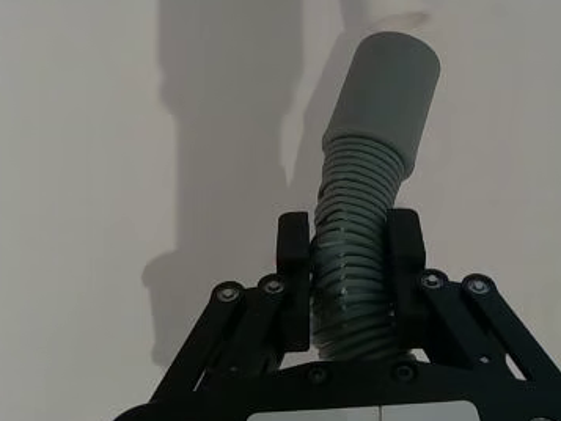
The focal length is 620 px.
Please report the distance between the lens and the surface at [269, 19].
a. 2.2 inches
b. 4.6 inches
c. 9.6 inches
c.
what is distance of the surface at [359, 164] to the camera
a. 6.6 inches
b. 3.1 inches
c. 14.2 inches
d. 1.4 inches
a.
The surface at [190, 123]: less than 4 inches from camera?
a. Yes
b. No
b.
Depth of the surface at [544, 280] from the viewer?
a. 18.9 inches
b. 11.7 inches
b.
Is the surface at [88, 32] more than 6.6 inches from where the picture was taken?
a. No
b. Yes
b.
